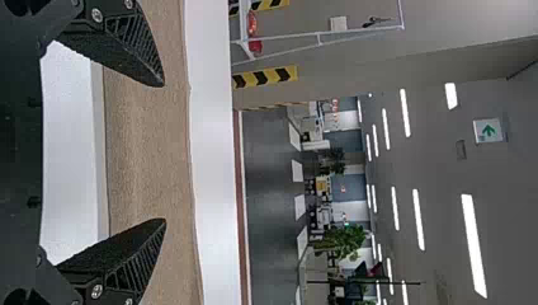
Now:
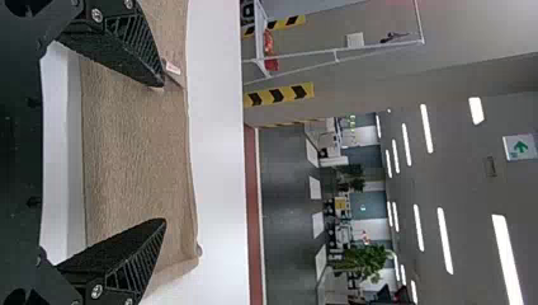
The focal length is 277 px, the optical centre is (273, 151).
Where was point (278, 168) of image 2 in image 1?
[261, 152]
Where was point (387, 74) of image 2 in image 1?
[368, 58]
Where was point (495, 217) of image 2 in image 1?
[464, 197]
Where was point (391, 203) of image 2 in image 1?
[370, 186]
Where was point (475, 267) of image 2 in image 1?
[444, 243]
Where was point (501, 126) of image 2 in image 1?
[473, 111]
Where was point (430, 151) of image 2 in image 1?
[408, 135]
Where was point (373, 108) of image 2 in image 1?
[355, 93]
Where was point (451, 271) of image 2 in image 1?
[423, 248]
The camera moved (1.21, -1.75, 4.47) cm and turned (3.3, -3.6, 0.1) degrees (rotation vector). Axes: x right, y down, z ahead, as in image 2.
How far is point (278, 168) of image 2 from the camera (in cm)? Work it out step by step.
In image 1: (261, 152)
Lens distortion: small
Without the rotation = (261, 152) rotated by (-3.3, 3.6, -0.1) degrees = (278, 168)
Parallax in x = 278 - 278 = 0 px, too small to triangulate
Estimated depth ~ 415.0 cm
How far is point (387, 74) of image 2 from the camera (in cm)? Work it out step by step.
In image 1: (368, 58)
Lens distortion: small
Without the rotation = (368, 58) rotated by (-3.3, 3.6, -0.1) degrees = (386, 73)
Parallax in x = 386 - 387 = -1 px, too small to triangulate
Estimated depth ~ 202.0 cm
